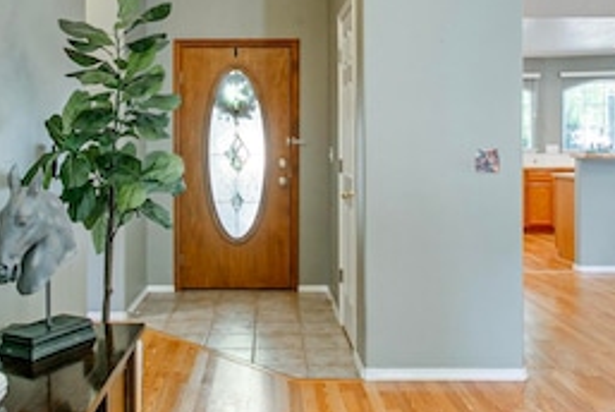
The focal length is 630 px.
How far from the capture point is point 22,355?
5.57 ft

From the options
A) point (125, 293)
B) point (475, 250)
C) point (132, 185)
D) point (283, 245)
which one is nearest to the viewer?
point (132, 185)

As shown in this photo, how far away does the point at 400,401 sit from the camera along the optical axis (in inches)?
117

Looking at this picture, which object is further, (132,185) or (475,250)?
(475,250)

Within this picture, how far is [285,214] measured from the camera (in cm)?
491

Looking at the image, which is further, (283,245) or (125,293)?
(283,245)

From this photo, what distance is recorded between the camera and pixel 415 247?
3.17m

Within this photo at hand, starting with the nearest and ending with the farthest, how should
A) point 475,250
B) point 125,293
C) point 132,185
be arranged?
point 132,185, point 475,250, point 125,293

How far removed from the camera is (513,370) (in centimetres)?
323

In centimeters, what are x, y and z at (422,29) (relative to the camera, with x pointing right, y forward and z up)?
(56, 305, 88)

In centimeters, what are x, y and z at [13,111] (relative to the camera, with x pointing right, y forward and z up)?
(-97, 201, 32)

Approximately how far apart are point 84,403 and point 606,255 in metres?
5.27

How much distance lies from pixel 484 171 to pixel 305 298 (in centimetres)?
204

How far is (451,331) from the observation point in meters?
3.22

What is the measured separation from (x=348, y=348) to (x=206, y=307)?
124 cm

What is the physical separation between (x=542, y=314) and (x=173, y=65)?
10.4ft

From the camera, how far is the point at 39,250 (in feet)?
5.48

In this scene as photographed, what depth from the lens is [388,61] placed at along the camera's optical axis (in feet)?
10.0

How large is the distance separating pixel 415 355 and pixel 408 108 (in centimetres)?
122

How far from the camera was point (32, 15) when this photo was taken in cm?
211

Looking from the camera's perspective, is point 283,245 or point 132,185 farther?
point 283,245

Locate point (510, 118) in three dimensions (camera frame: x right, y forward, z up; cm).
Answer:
(100, 312, 45)

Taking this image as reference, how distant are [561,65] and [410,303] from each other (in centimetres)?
643
